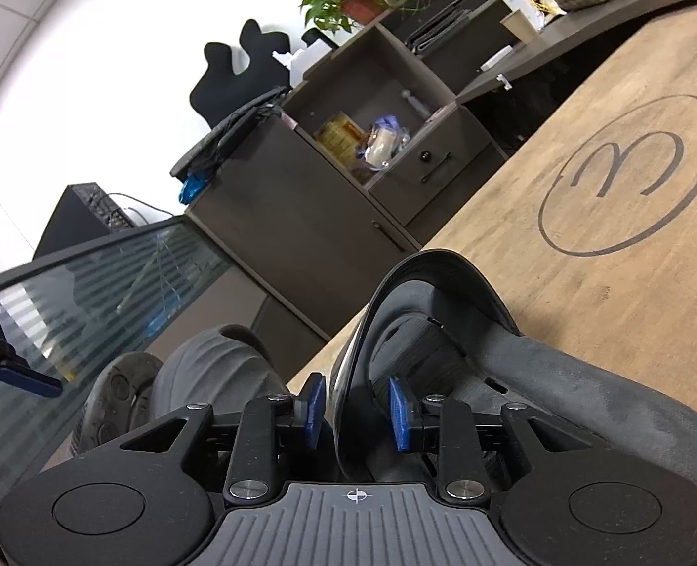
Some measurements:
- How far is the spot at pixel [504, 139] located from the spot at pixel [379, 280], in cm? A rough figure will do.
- Approximately 66 centimeters.
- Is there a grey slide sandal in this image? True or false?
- true
